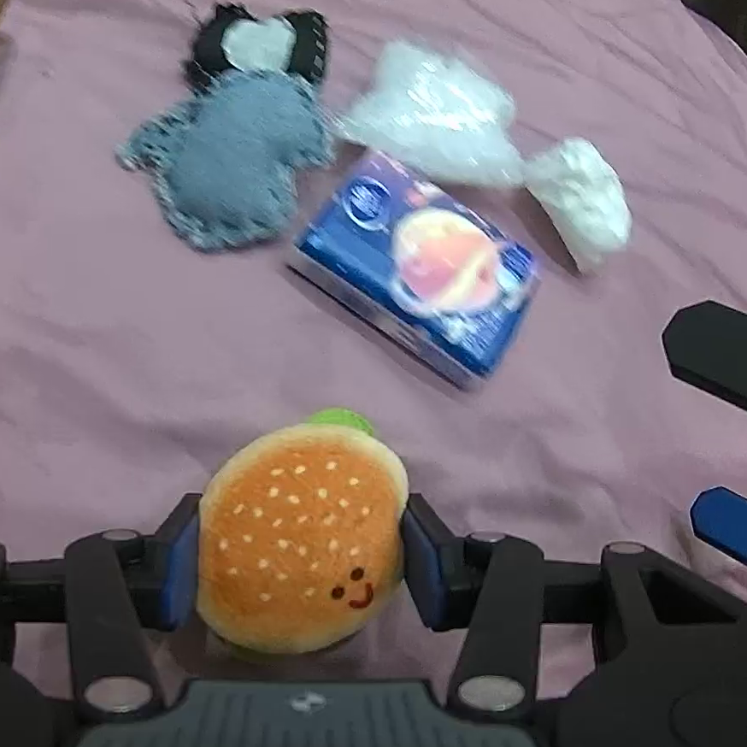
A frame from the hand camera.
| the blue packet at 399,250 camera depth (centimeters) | 19.2 |
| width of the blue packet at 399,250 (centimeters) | 7.1 |
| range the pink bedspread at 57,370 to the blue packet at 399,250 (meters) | 0.108 |
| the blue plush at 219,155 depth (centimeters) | 19.3 |
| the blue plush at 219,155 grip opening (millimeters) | 62 |
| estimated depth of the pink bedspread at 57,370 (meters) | 0.173 |
